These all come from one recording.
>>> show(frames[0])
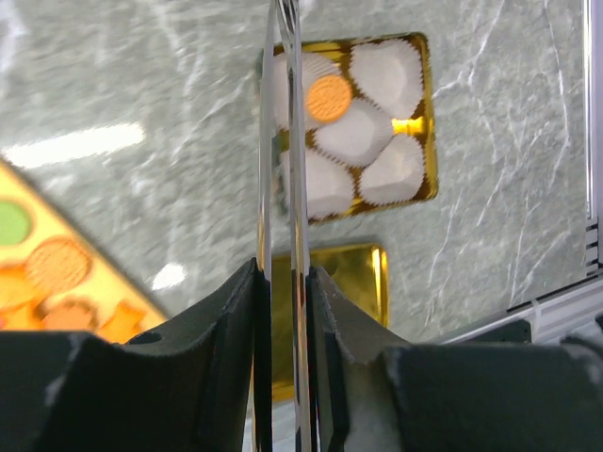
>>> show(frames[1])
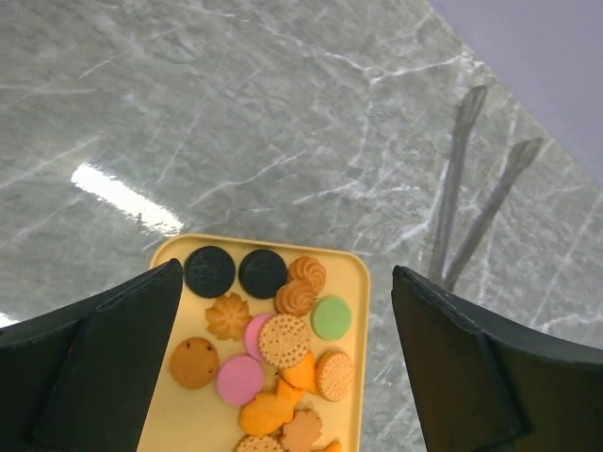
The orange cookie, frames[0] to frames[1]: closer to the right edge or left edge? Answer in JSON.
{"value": "left edge"}
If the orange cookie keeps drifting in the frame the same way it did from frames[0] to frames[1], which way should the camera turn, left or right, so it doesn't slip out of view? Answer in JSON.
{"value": "left"}
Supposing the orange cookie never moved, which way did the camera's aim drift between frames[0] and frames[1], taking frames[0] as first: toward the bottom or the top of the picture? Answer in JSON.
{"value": "the top"}
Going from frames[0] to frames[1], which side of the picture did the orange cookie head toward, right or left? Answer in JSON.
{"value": "left"}
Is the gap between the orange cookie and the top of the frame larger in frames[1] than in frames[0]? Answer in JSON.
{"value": "yes"}
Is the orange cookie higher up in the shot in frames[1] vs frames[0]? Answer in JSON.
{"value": "no"}
